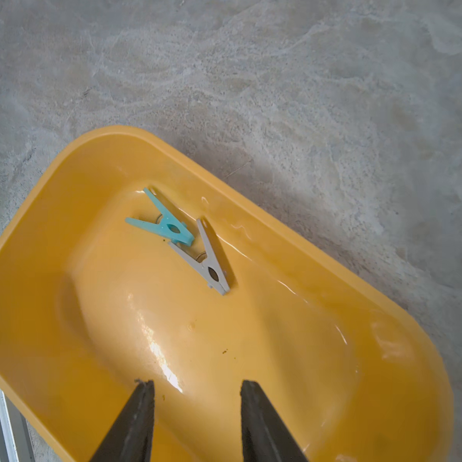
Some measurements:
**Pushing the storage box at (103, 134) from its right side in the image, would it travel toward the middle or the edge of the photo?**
The edge.

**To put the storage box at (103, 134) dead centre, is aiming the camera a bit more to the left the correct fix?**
Yes.

